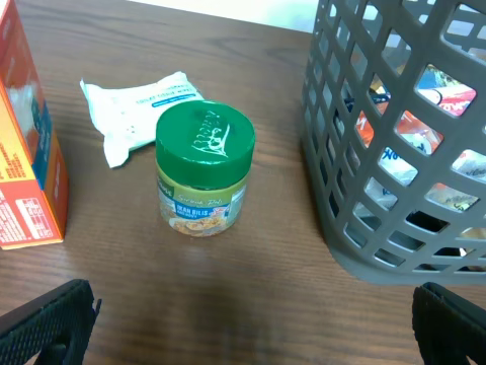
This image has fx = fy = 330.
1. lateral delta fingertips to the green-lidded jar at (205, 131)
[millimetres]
31 left
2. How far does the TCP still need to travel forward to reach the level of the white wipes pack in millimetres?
216
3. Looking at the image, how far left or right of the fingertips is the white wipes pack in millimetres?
112 left
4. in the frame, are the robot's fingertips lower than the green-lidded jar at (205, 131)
yes
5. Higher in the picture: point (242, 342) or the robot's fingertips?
the robot's fingertips
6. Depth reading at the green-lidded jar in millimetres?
215
